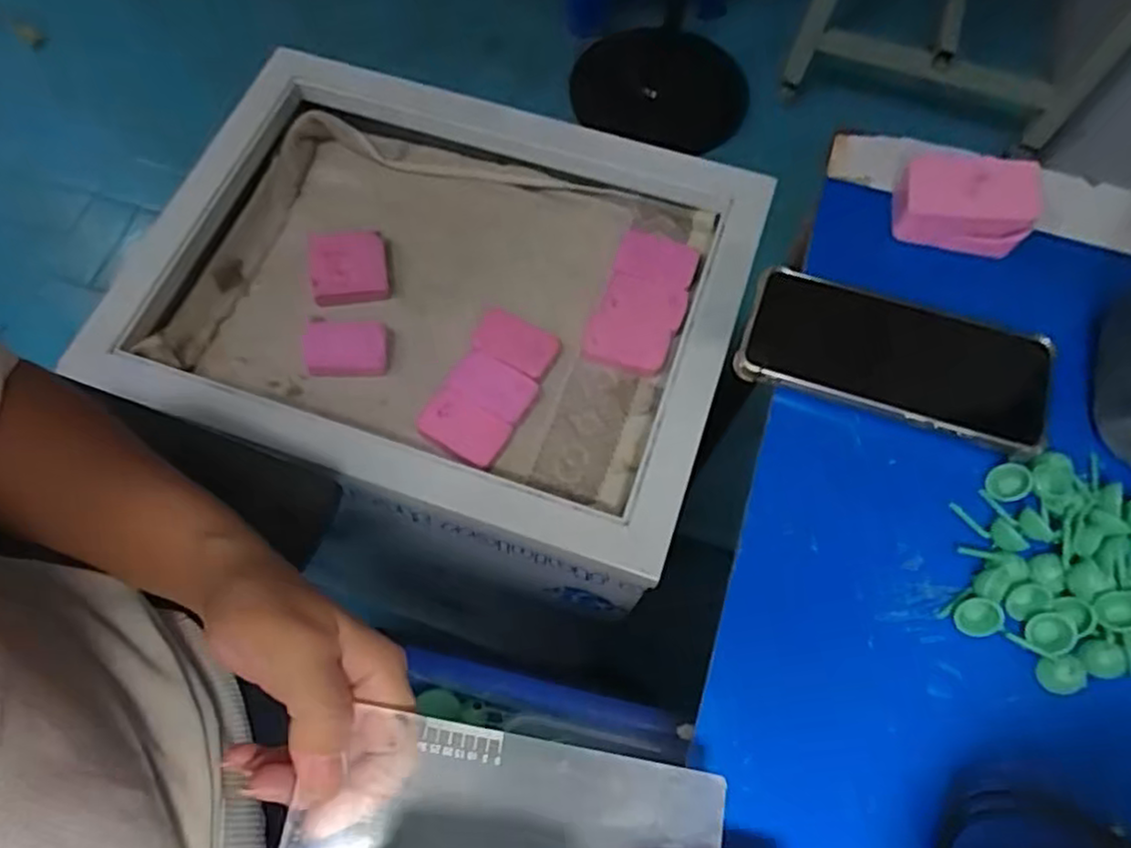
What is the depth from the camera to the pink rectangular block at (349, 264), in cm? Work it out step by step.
Edge pixels: (308, 268), (389, 268)
Physical span across the view ~ 7.5 cm
Span in the image = 389 - 308 = 81 px
Focal length ~ 700 px
Depth = focal length * physical span / span in the image = 700 * 7.5 / 81 = 64.8 cm
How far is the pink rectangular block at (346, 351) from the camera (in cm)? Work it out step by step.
Edge pixels: (302, 347), (390, 347)
Physical span across the view ~ 7.8 cm
Span in the image = 390 - 302 = 88 px
Depth = focal length * physical span / span in the image = 700 * 7.8 / 88 = 62.0 cm
